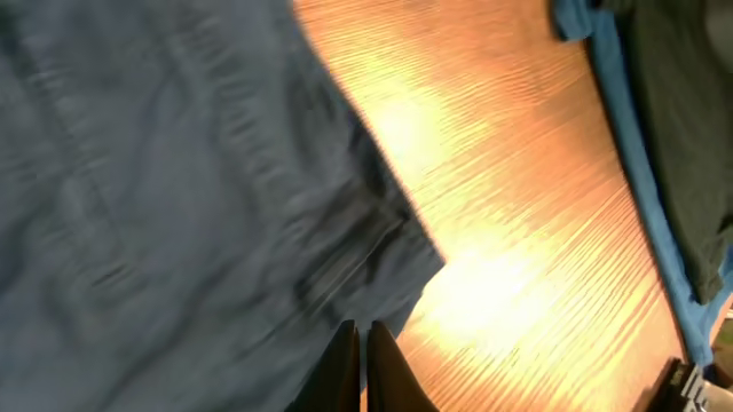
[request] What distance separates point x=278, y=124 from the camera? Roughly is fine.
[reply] The depth is 19 cm.
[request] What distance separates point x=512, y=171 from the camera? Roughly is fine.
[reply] The depth is 28 cm.
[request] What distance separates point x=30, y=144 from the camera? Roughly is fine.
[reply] The depth is 14 cm.
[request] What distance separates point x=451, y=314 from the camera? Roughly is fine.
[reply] The depth is 25 cm.
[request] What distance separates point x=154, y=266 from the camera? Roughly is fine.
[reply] The depth is 16 cm.
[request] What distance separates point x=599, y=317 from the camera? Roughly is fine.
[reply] The depth is 34 cm.
